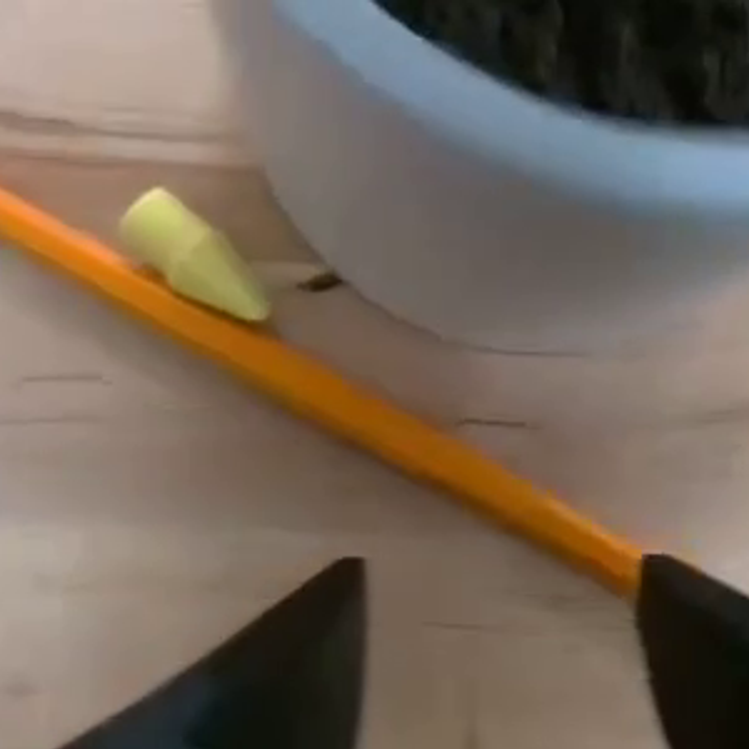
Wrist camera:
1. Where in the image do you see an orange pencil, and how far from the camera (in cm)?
[198, 325], 12.4 cm
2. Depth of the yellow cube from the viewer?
No yellow cube in view
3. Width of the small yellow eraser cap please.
1.1 cm
